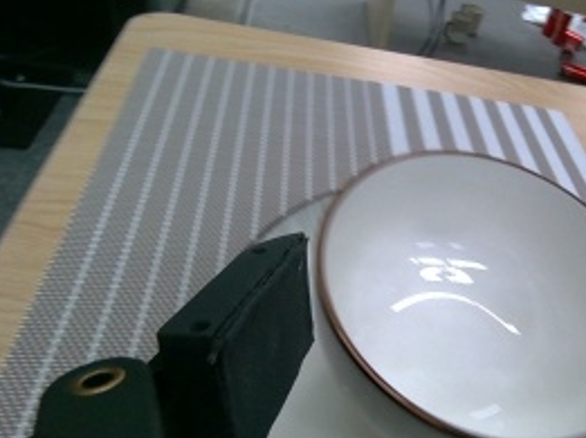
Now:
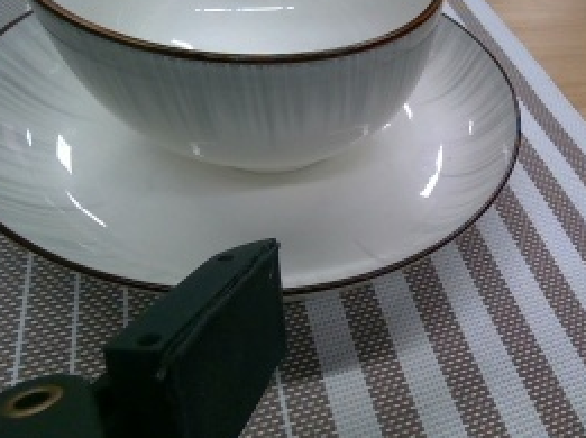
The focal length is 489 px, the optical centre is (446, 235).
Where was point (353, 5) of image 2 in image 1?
[543, 276]
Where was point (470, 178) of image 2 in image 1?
out of view
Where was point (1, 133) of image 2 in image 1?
hidden
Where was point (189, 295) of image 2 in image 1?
on the gripper
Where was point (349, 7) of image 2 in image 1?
[538, 276]
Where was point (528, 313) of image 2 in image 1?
out of view
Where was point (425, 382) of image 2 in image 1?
out of view
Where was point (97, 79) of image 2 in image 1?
[363, 403]
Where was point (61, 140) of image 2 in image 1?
hidden
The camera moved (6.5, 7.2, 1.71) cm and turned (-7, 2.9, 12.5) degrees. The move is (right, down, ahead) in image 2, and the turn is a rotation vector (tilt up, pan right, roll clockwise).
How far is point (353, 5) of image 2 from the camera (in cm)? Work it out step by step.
In image 1: (543, 276)
Lens distortion: small
With the camera's turn undone = (543, 276) rotated by (7, -2.9, -12.5) degrees = (518, 197)
Shift in y = 197 - 5 = 192 px
Pixels from centre = 197 - 235 = -38 px
Depth = (focal length * move down - pixels from centre * move ahead) / shift = (489 * 7.2 - (-38) * 1.71) / 192 = (3520.8 - (-64.98)) / 192 = 3585.78 / 192 = 18.7 cm
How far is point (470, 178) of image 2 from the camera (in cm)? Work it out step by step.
In image 1: out of view, so can't triangulate
Estimated depth ~ 17.7 cm
